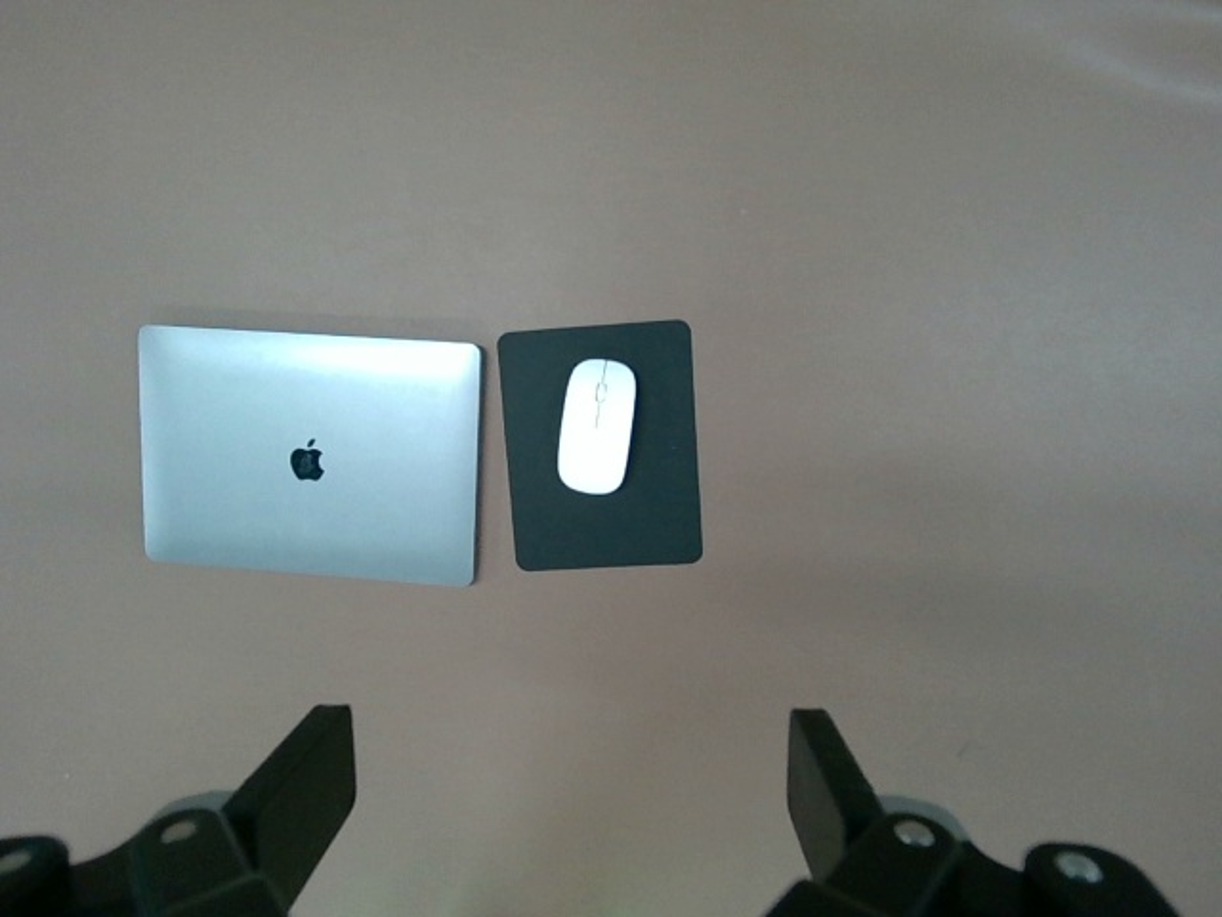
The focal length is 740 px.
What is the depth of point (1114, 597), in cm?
62.6
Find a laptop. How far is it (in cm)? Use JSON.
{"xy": [302, 453], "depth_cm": 64.3}
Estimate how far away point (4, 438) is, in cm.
66.5
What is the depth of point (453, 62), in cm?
60.2
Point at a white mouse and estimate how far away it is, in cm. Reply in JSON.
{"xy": [600, 400], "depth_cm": 61.0}
